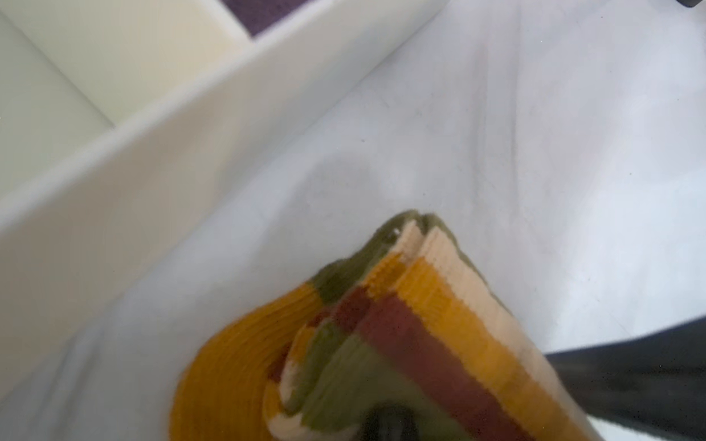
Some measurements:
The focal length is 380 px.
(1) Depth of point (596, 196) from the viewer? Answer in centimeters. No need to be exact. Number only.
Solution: 19
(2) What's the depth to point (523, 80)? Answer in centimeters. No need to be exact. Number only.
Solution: 18
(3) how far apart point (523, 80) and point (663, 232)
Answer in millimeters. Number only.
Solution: 123
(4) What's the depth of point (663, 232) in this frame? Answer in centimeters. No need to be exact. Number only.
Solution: 21
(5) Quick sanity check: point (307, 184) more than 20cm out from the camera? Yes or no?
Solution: no
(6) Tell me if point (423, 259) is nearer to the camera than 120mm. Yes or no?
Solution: yes
